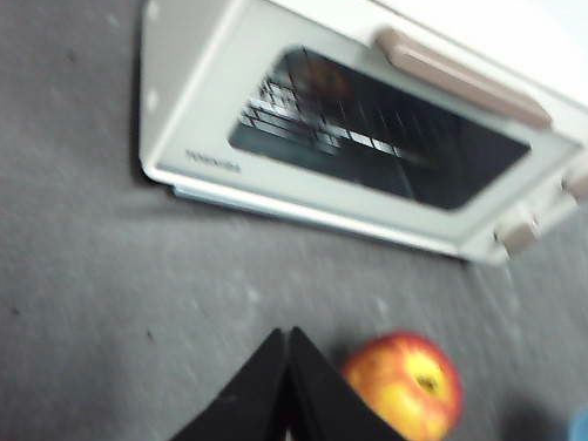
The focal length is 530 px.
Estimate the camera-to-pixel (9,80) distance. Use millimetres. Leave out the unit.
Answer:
396
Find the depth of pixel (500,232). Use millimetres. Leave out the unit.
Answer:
488
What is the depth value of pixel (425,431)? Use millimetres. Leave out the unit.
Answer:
320
